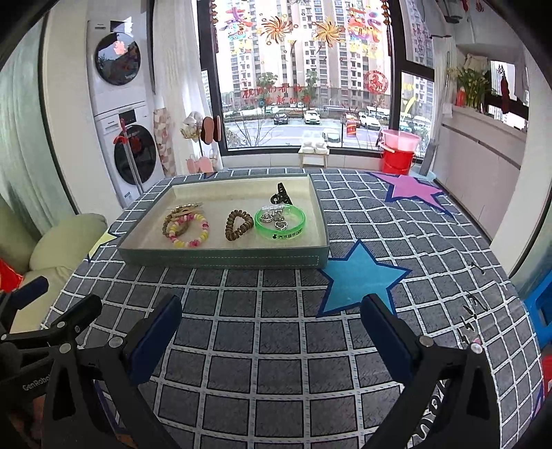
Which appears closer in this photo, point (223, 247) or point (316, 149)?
point (223, 247)

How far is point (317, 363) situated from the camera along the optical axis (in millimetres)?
157

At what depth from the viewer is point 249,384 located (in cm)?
14.6

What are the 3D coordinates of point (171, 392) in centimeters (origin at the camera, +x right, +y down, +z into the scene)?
(-8.7, 13.8, 13.5)

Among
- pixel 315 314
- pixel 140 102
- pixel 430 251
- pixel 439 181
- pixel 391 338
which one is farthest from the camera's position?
pixel 439 181

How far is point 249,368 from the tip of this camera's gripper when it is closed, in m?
0.085

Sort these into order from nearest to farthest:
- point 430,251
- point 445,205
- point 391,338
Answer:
point 391,338 < point 430,251 < point 445,205

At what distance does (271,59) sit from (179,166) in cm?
137.7

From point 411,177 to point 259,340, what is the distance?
1.724ft

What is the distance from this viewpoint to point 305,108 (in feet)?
5.705

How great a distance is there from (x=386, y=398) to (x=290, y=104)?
6.984 feet

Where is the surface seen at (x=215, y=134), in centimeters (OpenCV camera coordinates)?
(-47.7, -88.4, 167.1)

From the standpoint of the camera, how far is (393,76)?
1.303 m

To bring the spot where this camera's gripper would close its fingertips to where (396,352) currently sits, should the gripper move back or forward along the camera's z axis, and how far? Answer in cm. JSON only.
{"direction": "back", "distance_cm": 6.6}

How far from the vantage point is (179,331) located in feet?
0.615

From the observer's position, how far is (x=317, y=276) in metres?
0.237

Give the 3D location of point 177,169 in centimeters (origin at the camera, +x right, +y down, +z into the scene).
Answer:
(-92.2, -65.4, 189.2)

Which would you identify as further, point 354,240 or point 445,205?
point 445,205

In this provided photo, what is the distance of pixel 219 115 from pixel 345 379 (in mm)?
2187

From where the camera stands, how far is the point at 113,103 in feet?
3.154

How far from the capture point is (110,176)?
1113 millimetres

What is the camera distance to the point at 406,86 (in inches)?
52.38

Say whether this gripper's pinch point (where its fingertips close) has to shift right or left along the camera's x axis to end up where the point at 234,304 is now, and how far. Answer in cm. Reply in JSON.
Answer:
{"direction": "left", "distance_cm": 3.9}

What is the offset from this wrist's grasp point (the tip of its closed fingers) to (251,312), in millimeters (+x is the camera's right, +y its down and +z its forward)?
(-20, 41, 76)

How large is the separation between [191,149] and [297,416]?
2085 mm

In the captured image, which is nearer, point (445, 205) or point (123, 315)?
point (123, 315)

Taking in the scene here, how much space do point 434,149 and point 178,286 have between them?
226.8 cm
